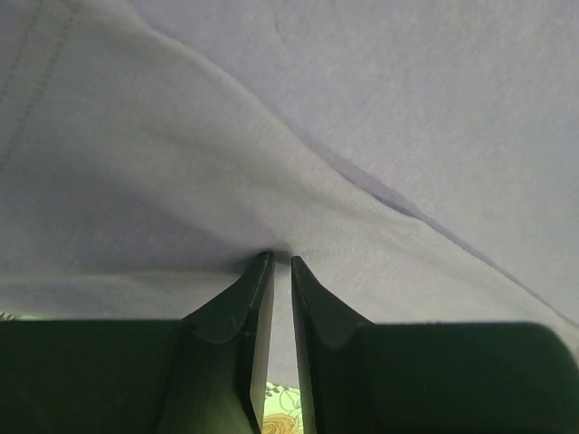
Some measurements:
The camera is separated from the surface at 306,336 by 3 inches.
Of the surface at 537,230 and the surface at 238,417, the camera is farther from the surface at 537,230.
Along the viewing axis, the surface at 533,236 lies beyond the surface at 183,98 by 3 inches.
